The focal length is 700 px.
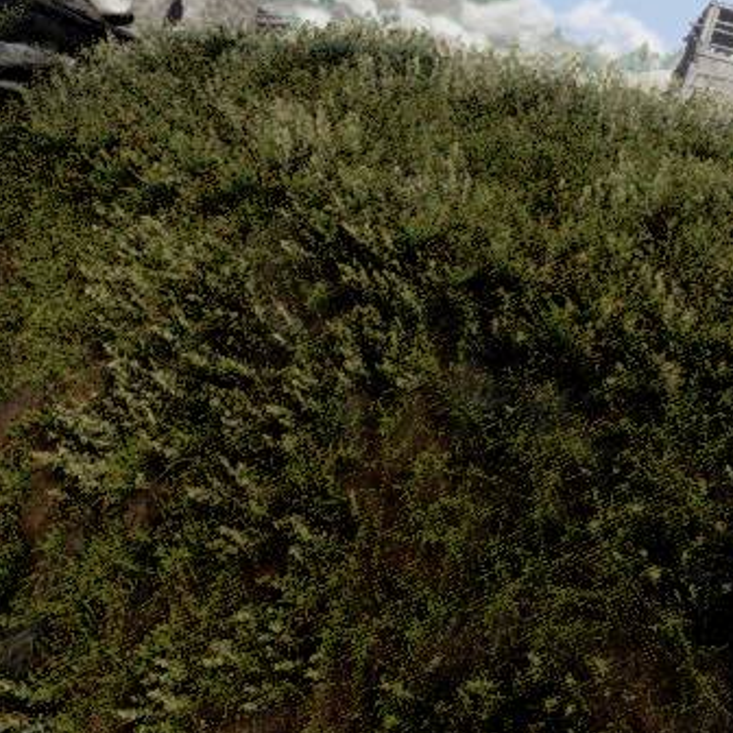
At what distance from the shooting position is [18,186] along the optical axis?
361cm

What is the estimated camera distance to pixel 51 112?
11.7 ft

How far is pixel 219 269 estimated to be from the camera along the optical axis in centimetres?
281

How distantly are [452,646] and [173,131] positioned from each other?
238cm

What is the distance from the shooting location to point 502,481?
2.07 m

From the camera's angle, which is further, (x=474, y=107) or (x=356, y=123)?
(x=474, y=107)

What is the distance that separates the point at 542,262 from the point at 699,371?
0.58m

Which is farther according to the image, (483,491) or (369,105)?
(369,105)

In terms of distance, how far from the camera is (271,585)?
7.13 ft

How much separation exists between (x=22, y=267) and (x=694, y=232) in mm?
2935

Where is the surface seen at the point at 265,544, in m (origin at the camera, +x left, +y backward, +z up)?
(0.28, -2.11, -0.49)

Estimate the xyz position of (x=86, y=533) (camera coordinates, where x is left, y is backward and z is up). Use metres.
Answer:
(0.92, -2.50, -0.53)

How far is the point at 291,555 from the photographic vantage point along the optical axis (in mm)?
2196

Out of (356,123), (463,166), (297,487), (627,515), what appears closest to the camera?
(627,515)

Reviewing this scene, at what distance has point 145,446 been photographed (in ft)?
8.14

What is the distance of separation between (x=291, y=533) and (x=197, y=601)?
0.38 m

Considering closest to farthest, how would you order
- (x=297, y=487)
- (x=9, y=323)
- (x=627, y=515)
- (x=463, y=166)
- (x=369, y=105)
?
(x=627, y=515) → (x=297, y=487) → (x=463, y=166) → (x=369, y=105) → (x=9, y=323)

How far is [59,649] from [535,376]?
1.63m

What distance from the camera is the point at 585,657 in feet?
5.98

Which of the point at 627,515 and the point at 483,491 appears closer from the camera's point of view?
the point at 627,515

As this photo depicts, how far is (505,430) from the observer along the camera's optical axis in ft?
7.00

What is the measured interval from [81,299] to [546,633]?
225 centimetres

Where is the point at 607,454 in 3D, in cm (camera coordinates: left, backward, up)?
(-69, -201, -24)
